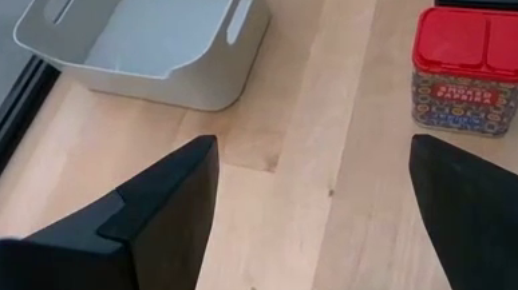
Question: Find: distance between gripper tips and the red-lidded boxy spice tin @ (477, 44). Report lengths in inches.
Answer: About 7.1 in.

